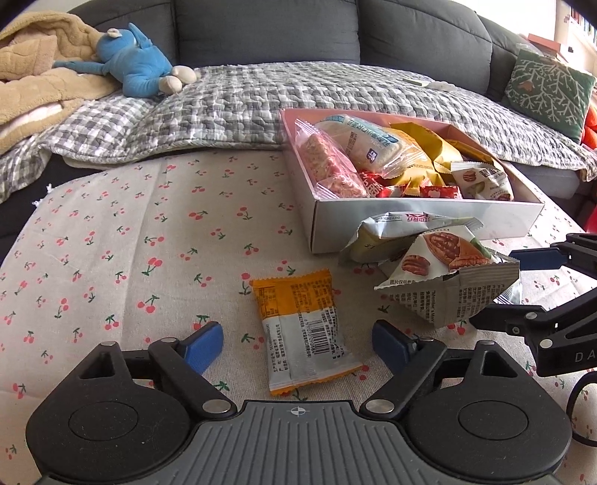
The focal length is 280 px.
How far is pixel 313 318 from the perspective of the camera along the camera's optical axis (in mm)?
161

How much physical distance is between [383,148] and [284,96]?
0.20 meters

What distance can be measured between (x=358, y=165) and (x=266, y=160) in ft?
0.41

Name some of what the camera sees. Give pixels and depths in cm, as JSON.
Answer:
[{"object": "sofa", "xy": [261, 26], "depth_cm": 57.9}, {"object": "table", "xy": [111, 243], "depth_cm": 20.4}, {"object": "orange-and-silver packet", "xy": [302, 331], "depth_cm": 15.5}]

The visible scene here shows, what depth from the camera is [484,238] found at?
0.714 feet

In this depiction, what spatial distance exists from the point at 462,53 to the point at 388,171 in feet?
3.19

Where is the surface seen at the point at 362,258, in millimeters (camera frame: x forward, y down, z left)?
(176, 1, -41)

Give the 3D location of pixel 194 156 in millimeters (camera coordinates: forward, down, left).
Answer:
(312, -126, 130)

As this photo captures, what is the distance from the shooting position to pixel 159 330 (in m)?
0.15

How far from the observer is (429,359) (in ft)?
0.26

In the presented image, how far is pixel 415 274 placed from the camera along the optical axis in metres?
0.13

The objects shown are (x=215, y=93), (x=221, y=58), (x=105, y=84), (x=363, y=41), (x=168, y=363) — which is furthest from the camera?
(x=363, y=41)

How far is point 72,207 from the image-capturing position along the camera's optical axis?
0.787 ft

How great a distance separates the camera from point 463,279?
0.12 meters

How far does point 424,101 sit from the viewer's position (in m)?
0.36

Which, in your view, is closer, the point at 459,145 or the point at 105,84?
the point at 459,145

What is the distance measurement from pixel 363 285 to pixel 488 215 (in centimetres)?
13.1

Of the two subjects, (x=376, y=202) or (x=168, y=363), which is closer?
(x=168, y=363)
